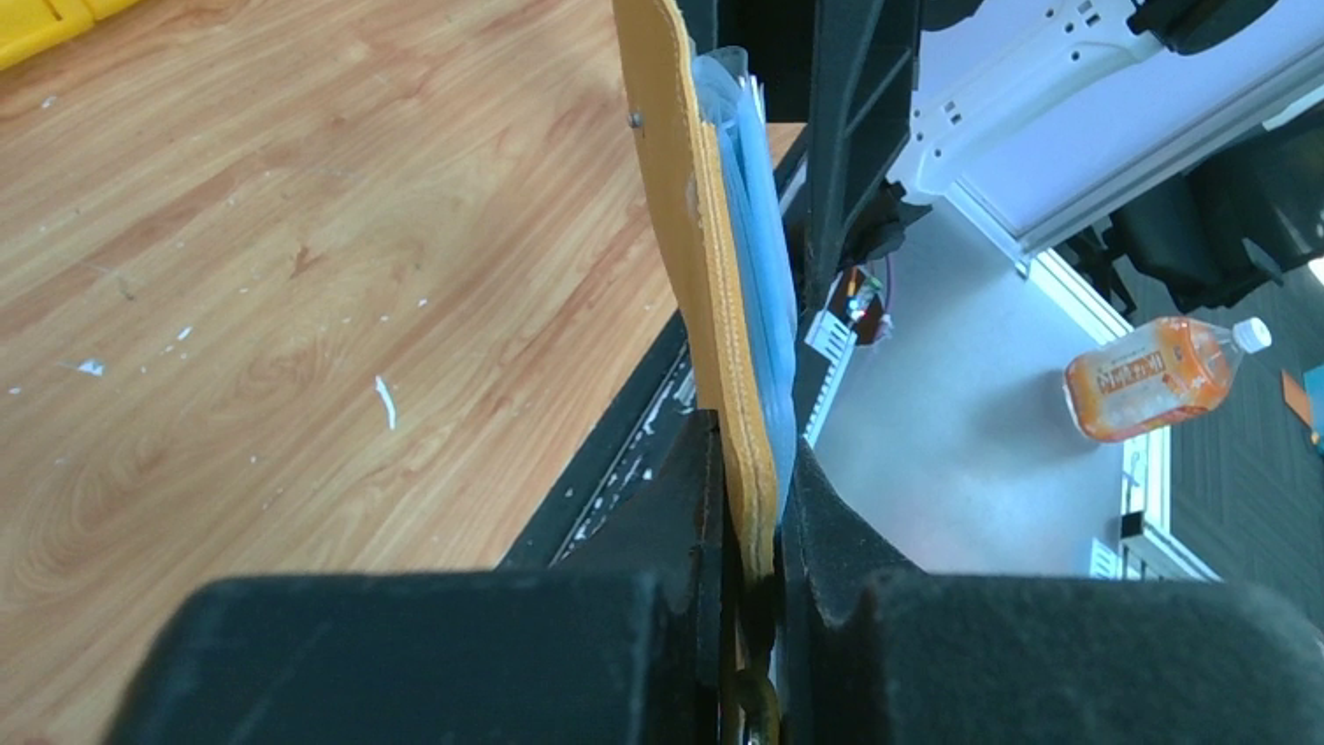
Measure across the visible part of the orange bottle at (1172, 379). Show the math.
Actual span ~ 10.3 cm
Edge pixels: (1152, 322), (1186, 418)
Apparent span = sqrt((1186 - 1152)**2 + (418 - 322)**2) = 102 px
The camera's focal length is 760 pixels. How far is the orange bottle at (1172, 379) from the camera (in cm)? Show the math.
Distance = focal length * actual span / apparent span = 760 * 10.3 / 102 = 76.7 cm
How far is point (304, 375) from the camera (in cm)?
42.8
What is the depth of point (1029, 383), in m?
0.836
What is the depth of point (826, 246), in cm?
16.7
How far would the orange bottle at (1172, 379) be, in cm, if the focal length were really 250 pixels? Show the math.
Distance = focal length * actual span / apparent span = 250 * 10.3 / 102 = 25.2 cm
